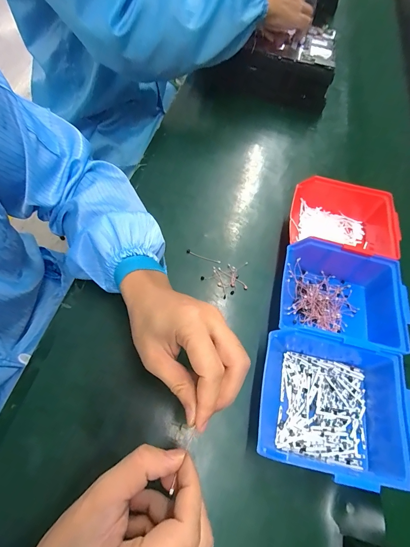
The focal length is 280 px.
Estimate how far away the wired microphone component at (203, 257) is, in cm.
39.9
